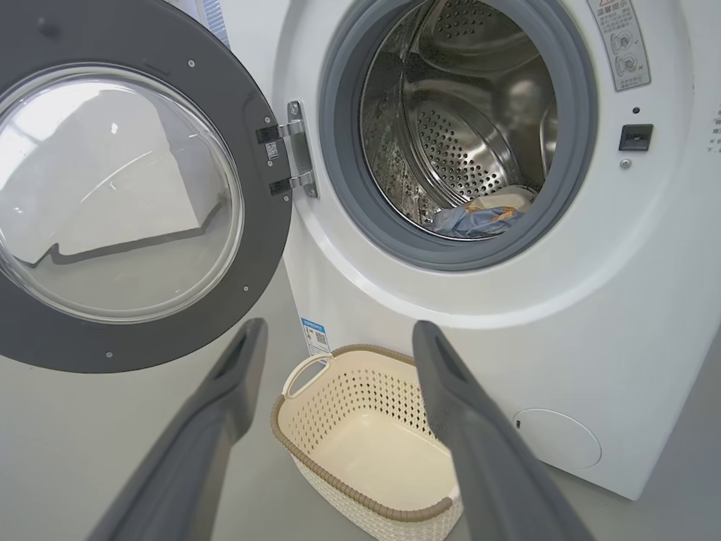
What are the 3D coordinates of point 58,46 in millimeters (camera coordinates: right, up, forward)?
(-291, 218, 318)

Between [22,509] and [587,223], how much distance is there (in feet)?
2.901

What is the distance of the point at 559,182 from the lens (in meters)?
0.355

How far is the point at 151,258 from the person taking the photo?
1.377 feet

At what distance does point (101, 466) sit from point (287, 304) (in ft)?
1.750

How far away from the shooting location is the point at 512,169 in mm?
658

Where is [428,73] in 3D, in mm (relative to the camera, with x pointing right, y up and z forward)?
(114, 333, 626)

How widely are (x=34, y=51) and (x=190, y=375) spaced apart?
25.55 inches

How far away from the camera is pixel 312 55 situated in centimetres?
44.9

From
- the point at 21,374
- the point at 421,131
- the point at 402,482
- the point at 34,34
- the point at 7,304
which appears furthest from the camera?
the point at 21,374

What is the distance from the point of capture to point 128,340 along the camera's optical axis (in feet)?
1.453

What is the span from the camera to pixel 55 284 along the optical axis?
14.66 inches

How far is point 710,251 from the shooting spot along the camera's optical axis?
0.983 ft

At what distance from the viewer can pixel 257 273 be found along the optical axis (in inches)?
20.69

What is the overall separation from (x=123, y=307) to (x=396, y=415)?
44.0 centimetres

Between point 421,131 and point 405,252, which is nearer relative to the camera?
point 405,252

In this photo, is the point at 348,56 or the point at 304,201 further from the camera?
the point at 304,201

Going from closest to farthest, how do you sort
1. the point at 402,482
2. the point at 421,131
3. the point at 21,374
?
the point at 402,482 < the point at 421,131 < the point at 21,374

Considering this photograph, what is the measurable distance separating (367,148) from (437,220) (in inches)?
6.28

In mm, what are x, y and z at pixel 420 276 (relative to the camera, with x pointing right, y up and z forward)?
(82, -8, 516)

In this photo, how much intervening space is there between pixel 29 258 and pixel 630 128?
57.2 centimetres

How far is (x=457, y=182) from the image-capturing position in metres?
0.693

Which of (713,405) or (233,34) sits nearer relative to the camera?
(233,34)
